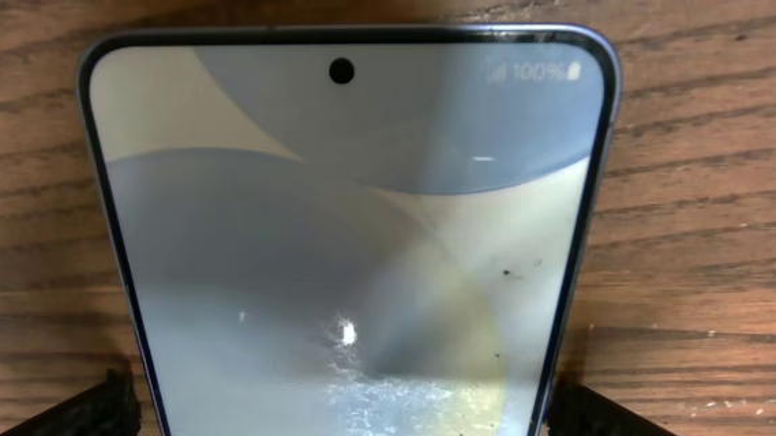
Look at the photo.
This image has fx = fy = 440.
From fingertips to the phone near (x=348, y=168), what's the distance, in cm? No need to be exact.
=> It measures 5 cm.
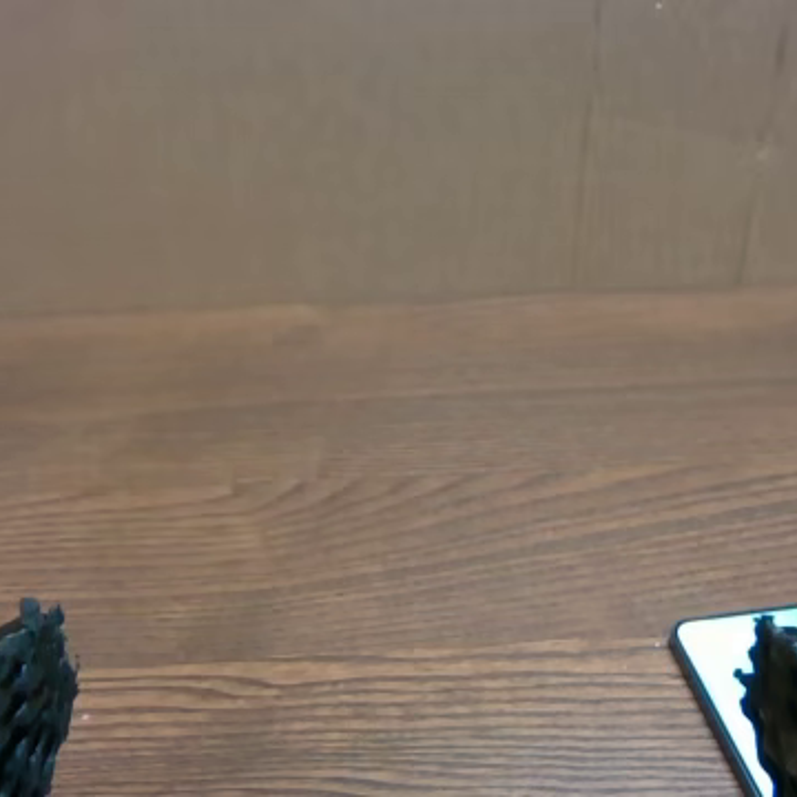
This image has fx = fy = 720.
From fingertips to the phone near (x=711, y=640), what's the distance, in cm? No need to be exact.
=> It measures 24 cm.
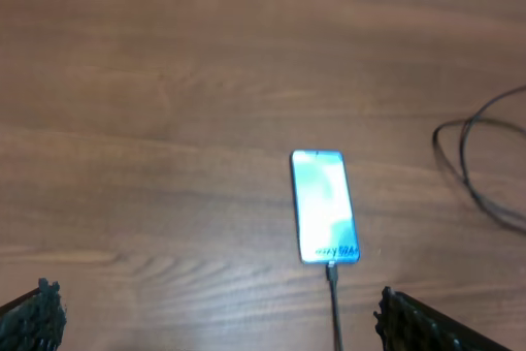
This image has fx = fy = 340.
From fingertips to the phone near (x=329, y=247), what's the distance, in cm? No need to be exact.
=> It measures 36 cm.
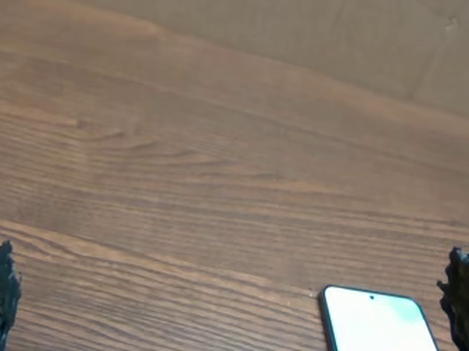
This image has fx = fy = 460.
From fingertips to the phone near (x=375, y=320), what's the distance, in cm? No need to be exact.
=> It measures 25 cm.
